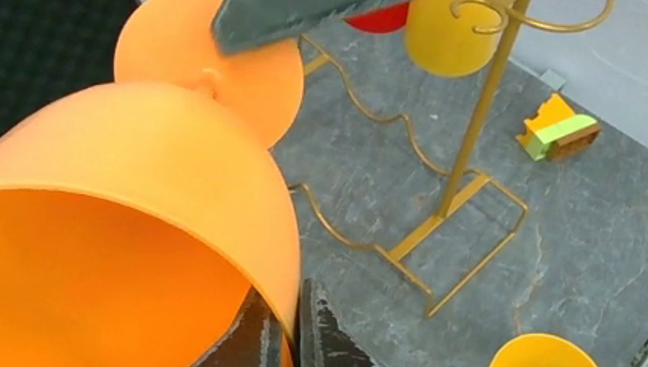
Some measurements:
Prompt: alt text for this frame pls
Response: A gripper holds an orange cup with a round base near a gold wire rack on a grey surface.

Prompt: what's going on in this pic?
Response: A wrist camera looks down at a grey marbled surface with a gold metal stand, some toy blocks and colorful cups, with an orange one up close.

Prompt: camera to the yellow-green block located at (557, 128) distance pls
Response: The yellow-green block located at (557, 128) sits about 76 centimetres away.

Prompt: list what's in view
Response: orange cup, gold wire rack, yellow cups, something red, toy blocks, gripper fingers

